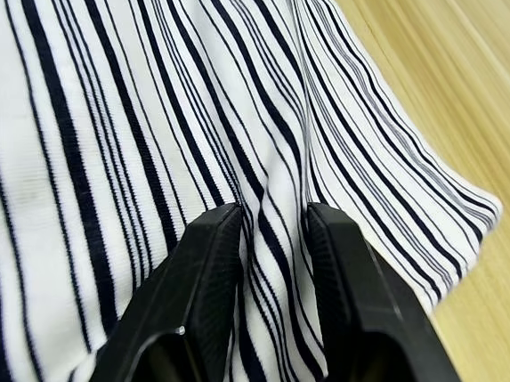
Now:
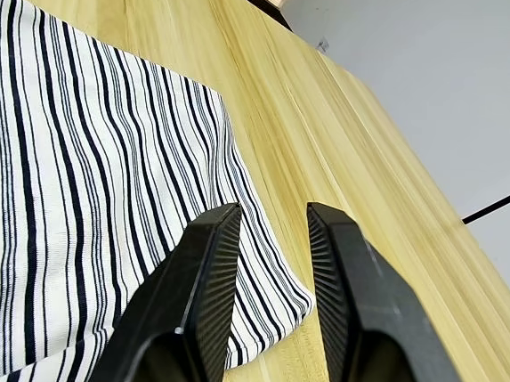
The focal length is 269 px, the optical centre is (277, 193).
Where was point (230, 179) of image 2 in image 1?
[315, 22]
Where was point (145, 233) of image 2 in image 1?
[195, 116]
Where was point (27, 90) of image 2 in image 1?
out of view
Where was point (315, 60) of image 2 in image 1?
out of view
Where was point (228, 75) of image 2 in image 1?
out of view
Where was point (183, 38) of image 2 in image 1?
out of view
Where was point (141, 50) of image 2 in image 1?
out of view
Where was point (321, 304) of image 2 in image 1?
on the gripper
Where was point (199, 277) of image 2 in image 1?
on the gripper
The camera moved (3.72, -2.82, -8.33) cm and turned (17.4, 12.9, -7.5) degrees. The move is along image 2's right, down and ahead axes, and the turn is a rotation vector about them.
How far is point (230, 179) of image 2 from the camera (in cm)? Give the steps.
Same point in image 1: (315, 22)
Lens distortion: small
Corrected for the turn = (315, 22) rotated by (-17.4, -12.9, 7.5) degrees = (267, 124)
Parallax in y = 124 - 179 = -55 px
Pixels from centre = 124 - 193 = -69 px
Depth = (focal length * move down - pixels from centre * move ahead) / parallax = (269 * (-2.82) - (-69) * (-8.33)) / (-55) = (-758.58 - 574.77) / (-55) = -1333.35 / (-55) = 24.2 cm
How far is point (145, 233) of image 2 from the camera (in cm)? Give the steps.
Same point in image 1: (195, 116)
Lens distortion: small
Corrected for the turn = (195, 116) rotated by (-17.4, -12.9, 7.5) degrees = (135, 182)
Parallax in y = 182 - 233 = -51 px
Pixels from centre = 182 - 193 = -11 px
Depth = (focal length * move down - pixels from centre * move ahead) / parallax = (269 * (-2.82) - (-11) * (-8.33)) / (-51) = (-758.58 - 91.63) / (-51) = -850.21 / (-51) = 16.7 cm
